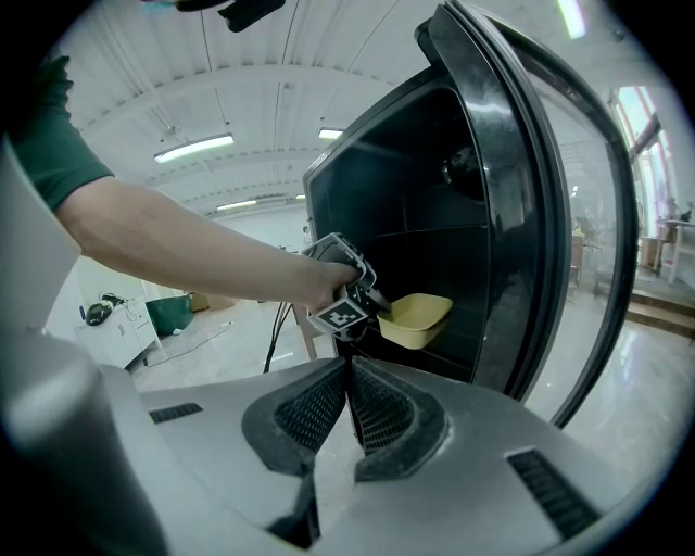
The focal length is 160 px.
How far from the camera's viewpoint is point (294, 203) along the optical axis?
5246 mm

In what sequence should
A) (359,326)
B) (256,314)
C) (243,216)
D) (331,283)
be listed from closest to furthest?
(331,283)
(359,326)
(256,314)
(243,216)

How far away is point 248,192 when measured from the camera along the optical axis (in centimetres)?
399.5

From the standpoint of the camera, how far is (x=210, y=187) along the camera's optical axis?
302.4 cm

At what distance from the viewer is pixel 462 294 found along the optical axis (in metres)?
0.394

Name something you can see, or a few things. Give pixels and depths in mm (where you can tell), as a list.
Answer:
- container (415, 318): 359 mm
- open glass door (543, 216)

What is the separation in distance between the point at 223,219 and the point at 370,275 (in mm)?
6346

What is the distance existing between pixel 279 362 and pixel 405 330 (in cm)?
148.0

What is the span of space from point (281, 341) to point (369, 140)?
190.0 cm

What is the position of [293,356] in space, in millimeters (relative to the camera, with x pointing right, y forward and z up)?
(-505, 1394, -741)

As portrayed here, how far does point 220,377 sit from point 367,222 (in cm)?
174.0

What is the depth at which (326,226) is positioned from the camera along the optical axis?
37.0 centimetres

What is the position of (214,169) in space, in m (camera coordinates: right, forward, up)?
(-2.534, 2.262, 2.030)

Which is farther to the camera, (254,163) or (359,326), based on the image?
(254,163)

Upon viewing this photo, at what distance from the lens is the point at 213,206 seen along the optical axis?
154.24 inches

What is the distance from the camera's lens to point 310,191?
34.2 cm

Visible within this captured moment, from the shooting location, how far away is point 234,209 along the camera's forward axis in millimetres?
4583

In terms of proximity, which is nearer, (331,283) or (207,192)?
(331,283)
